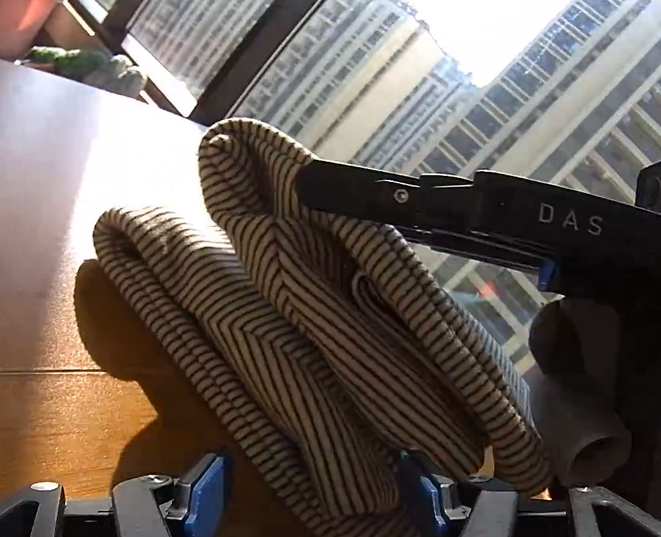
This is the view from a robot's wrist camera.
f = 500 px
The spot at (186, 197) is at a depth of 1.0 ft.
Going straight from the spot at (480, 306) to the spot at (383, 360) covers 3.3 ft.
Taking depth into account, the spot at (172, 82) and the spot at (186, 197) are 4.4 ft apart.
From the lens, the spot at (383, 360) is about 0.5 ft away.
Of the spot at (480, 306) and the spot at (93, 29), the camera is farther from the spot at (93, 29).
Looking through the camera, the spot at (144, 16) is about 5.2 ft away.
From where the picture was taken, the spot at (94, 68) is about 4.5 ft away.
